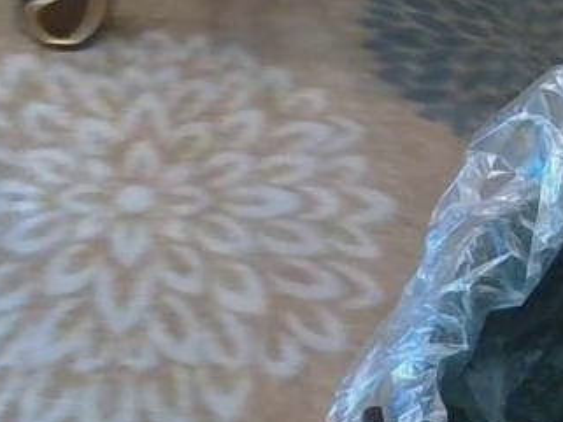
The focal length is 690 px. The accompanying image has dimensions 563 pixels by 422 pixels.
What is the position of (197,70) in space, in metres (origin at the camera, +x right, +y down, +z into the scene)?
(-0.083, -0.142, 0.736)

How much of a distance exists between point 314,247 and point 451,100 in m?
0.253

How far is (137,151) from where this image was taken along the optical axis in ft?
2.177

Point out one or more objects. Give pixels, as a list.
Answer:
- liner (513, 198)

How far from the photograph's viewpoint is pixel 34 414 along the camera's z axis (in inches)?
19.90

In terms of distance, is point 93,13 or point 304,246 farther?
point 93,13

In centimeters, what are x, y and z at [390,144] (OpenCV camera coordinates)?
(11.0, -6.7, 69.3)

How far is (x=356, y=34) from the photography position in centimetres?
79.5

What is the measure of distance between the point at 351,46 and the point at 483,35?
16.6 cm

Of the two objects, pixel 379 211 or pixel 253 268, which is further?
pixel 379 211

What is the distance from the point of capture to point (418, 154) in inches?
27.04

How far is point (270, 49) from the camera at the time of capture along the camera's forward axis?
0.765 m

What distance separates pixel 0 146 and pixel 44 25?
0.461 feet

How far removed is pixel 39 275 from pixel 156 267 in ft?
0.295

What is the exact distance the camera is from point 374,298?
58.1cm

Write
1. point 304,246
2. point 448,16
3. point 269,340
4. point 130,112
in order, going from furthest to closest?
point 448,16 → point 130,112 → point 304,246 → point 269,340

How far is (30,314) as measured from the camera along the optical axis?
55.5 cm

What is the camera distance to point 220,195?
63.8 cm
